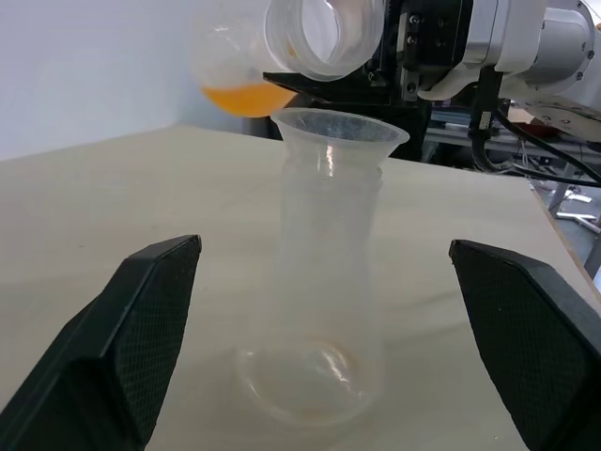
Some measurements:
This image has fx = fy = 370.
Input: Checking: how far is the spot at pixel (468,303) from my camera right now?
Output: I'd estimate 94 mm.
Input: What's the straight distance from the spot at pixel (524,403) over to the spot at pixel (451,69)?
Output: Close to 171 mm.
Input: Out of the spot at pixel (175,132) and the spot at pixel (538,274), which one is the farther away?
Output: The spot at pixel (175,132) is farther.
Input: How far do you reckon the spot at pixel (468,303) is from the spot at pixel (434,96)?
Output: Just about 153 mm.
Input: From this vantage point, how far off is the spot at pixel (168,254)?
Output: About 79 mm from the camera.
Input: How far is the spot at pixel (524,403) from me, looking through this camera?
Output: About 70 mm from the camera.
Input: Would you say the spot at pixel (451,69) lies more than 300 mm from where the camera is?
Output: nope
